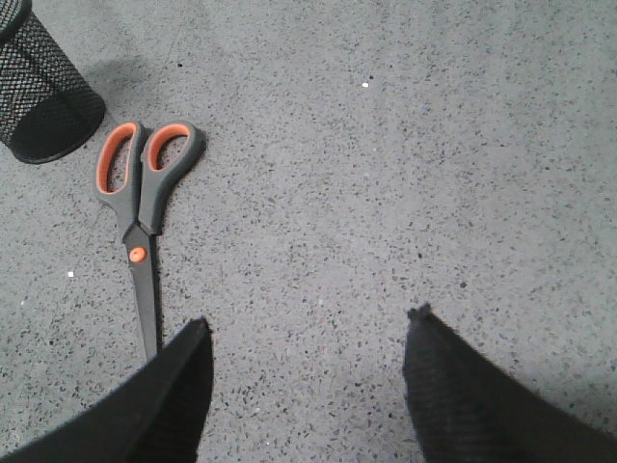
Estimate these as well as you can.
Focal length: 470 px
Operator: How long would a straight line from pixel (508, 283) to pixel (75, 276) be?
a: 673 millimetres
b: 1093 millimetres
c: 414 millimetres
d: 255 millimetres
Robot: d
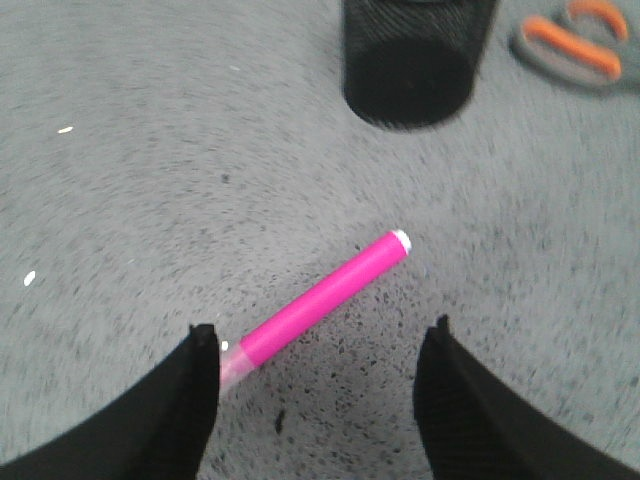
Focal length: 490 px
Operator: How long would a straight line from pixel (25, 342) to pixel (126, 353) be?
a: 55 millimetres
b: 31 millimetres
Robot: a
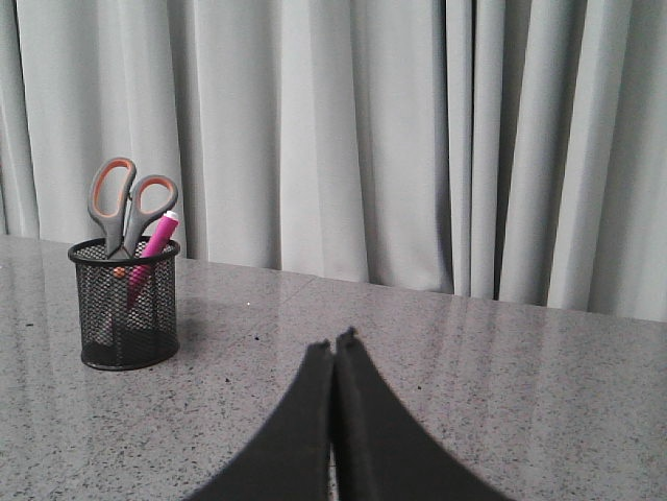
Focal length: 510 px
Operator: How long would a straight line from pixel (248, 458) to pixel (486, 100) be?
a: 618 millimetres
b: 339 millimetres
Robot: a
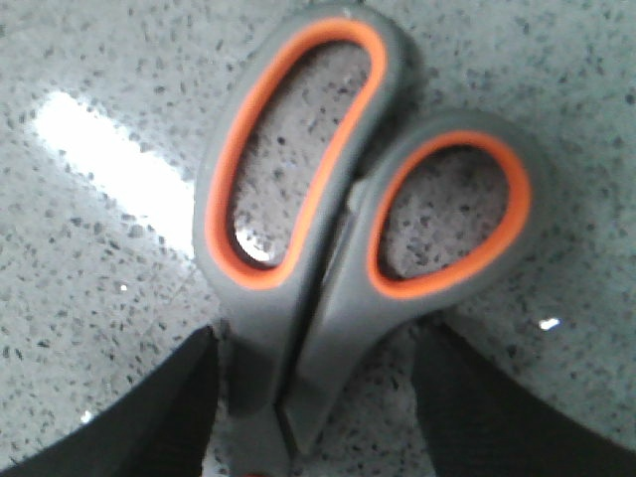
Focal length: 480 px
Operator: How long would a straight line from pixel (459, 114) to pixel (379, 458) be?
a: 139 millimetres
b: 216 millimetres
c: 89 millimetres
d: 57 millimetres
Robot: c
